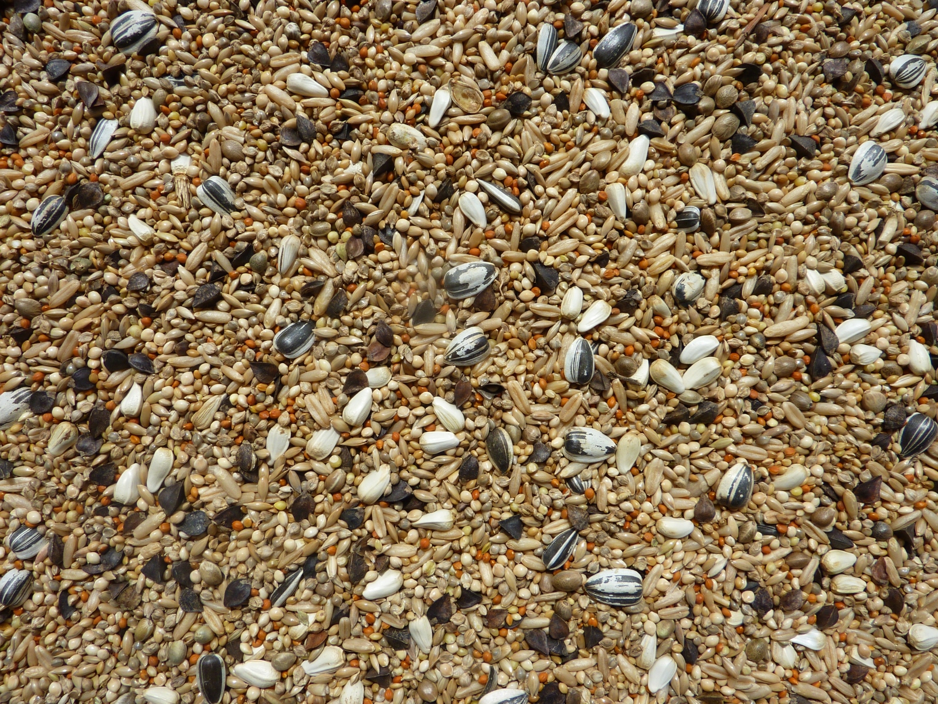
Along its longest axis, the white sunflower seed near x=587, y=446 measures 11 mm.
Side to side, the width of the white sunflower seed near x=587, y=446 is about 8 mm.
